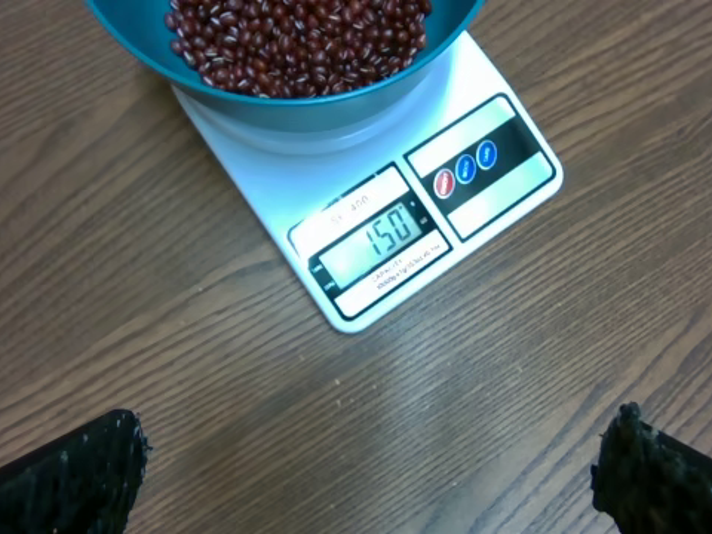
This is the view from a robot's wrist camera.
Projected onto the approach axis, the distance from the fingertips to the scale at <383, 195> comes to 16.9 centimeters.
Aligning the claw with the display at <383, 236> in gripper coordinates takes 0.2 centimeters right and 2.2 centimeters down.
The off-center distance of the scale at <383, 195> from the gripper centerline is 0.2 centimeters right.
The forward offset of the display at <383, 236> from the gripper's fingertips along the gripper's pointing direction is 15.9 centimeters.
